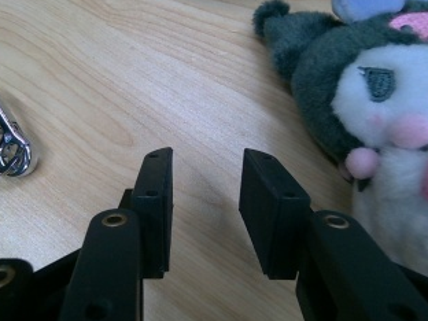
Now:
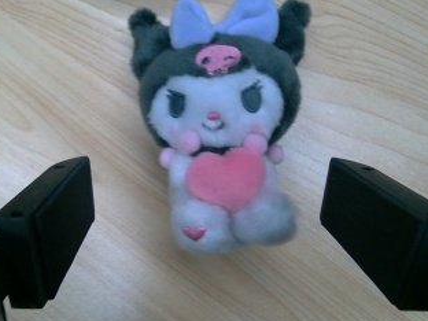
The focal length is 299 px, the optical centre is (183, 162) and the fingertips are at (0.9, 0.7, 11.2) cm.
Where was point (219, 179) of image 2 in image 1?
out of view
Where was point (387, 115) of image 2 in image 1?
out of view
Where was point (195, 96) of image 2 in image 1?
[415, 67]
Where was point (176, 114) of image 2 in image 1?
[380, 97]
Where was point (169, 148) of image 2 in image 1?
[364, 149]
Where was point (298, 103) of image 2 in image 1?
out of view
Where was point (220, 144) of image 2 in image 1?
out of view
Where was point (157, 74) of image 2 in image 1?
[335, 52]
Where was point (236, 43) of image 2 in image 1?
out of view
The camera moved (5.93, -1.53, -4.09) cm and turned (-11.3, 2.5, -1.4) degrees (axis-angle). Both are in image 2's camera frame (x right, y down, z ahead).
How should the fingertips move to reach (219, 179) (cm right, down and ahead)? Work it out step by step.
Same point in image 1: out of view, so can't triangulate
Estimated depth ~ 11.2 cm
Right of the camera = (x - centre x) * depth / focal length = (219 - 183) * 11.2 / 299 = 1.3 cm
Down from the camera = (y - centre y) * depth / focal length = (179 - 162) * 11.2 / 299 = 0.6 cm
Offset = (right, down, depth) - fingertips = (1.3, 0.6, 11.2) - (0.9, 0.7, 11.2) = (0.4, -0.1, 0.0) cm
Would closing now pinch that exact spot? yes
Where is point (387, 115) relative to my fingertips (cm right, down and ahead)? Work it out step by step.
Same point in image 1: out of view, so can't triangulate
Estimated depth ~ 16.9 cm
Right of the camera ~ 11.7 cm
Down from the camera ~ -2.7 cm
Offset = (right, down, depth) - fingertips = (11.7, -2.7, 16.9) - (0.9, 0.7, 11.2) = (10.8, -3.4, 5.7) cm
Would closing now pinch that exact spot? no
